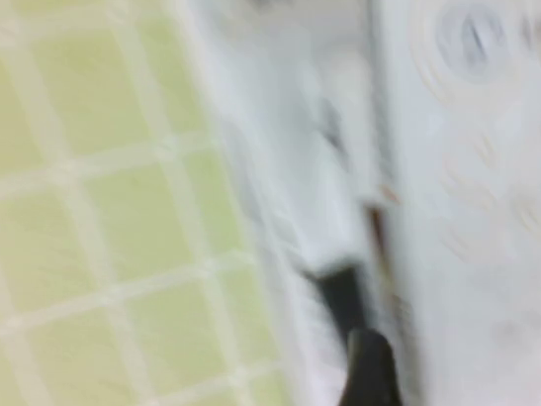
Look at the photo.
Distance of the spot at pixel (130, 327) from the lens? 0.273 m
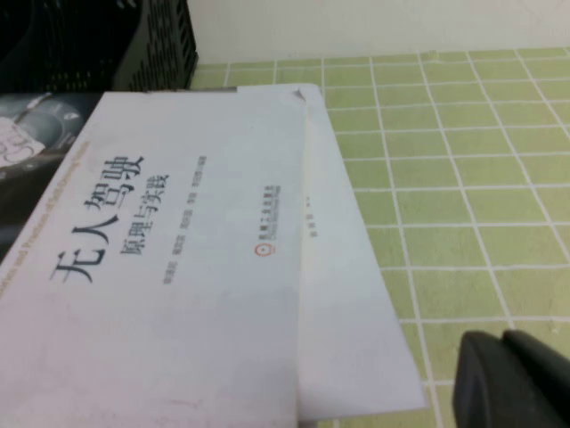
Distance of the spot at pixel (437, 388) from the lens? 0.266 m
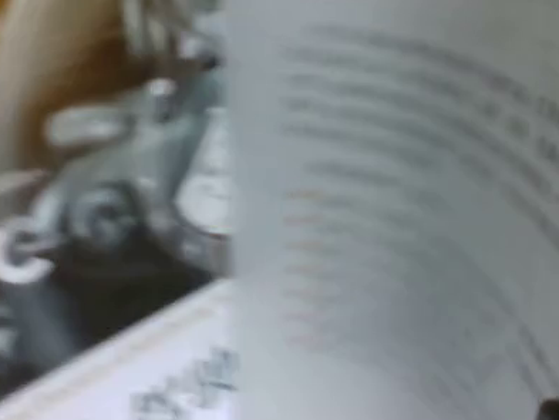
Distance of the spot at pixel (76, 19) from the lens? 0.175 m
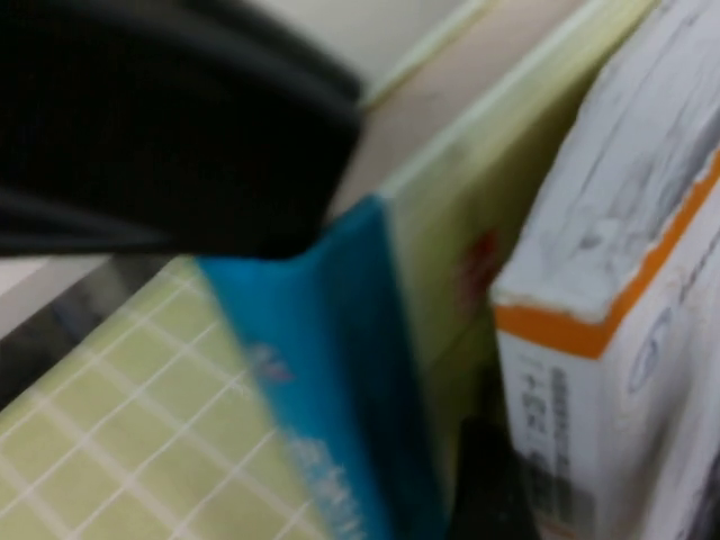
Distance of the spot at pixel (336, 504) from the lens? 0.121 m
